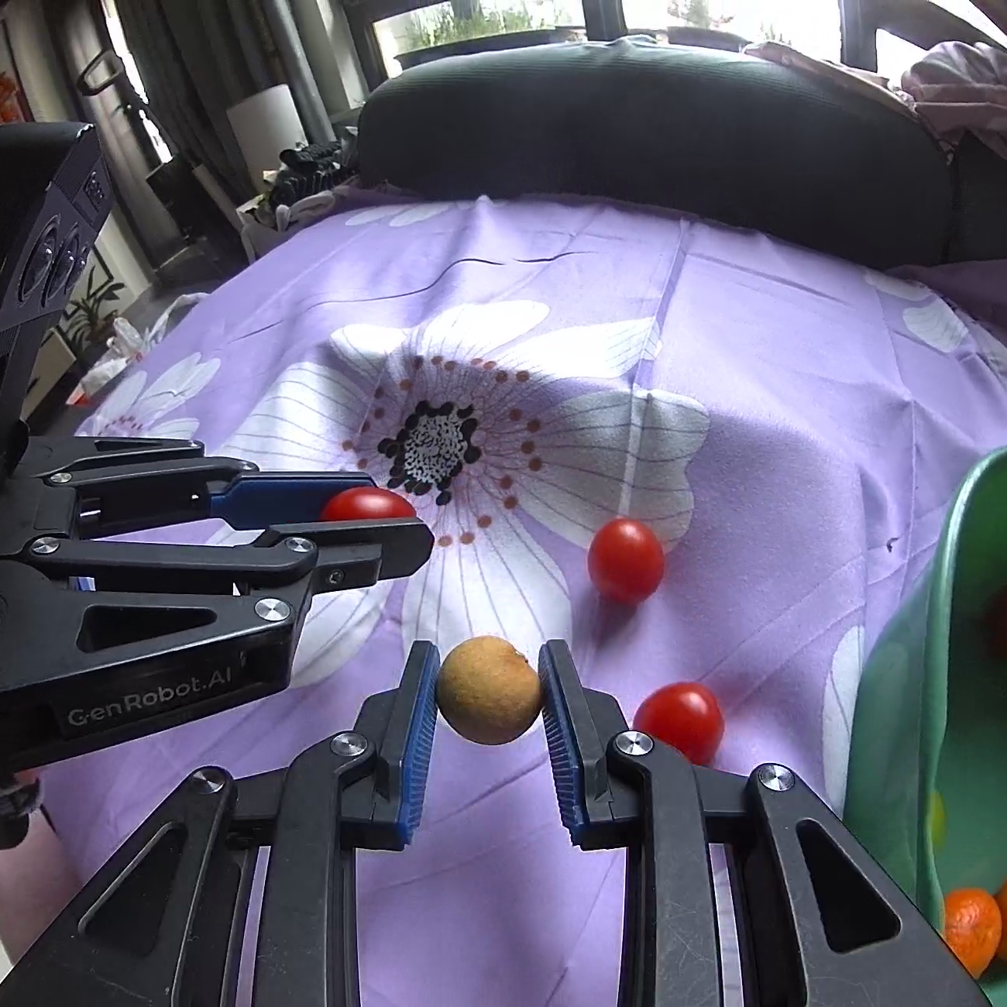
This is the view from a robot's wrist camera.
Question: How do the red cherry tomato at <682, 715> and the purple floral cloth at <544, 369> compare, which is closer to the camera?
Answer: the red cherry tomato

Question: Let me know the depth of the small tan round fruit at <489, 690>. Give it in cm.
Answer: about 10.4 cm

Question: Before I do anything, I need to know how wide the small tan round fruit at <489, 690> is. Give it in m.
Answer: about 0.026 m

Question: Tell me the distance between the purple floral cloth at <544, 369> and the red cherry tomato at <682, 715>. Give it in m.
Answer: about 0.153 m

